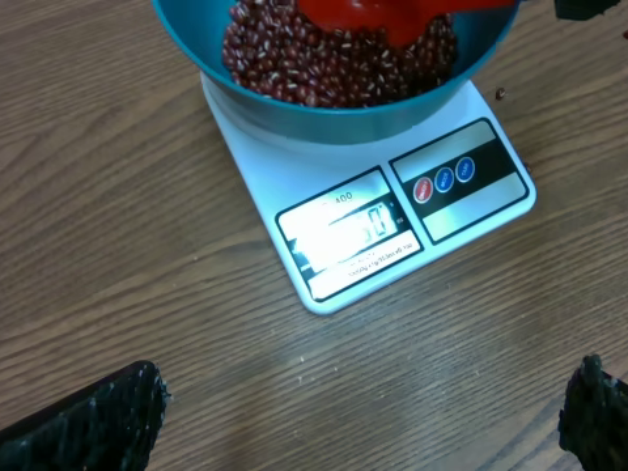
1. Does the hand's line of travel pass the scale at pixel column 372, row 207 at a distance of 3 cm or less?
yes
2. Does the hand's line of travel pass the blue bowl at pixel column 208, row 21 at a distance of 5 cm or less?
no
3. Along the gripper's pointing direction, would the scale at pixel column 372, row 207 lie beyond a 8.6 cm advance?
yes
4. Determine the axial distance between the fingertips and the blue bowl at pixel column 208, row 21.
187 mm
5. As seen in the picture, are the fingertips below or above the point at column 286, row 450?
above
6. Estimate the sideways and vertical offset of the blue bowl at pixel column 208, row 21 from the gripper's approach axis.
left 88 mm, up 76 mm
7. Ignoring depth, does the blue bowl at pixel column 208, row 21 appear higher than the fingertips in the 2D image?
yes
